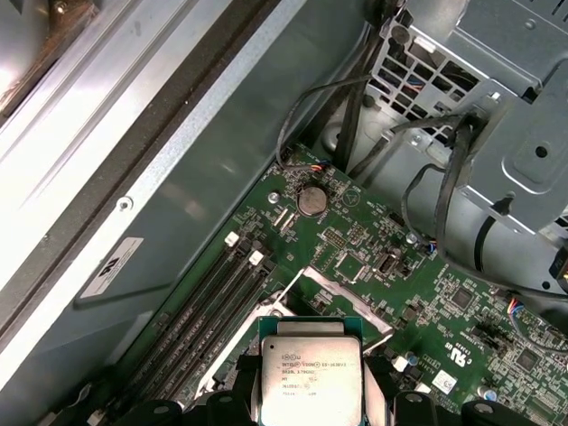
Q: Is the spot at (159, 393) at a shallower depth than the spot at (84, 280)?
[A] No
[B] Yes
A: [A] No
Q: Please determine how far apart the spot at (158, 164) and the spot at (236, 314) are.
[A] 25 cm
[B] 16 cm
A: [B] 16 cm
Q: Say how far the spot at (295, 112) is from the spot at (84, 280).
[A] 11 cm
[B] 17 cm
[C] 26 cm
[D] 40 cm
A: [B] 17 cm
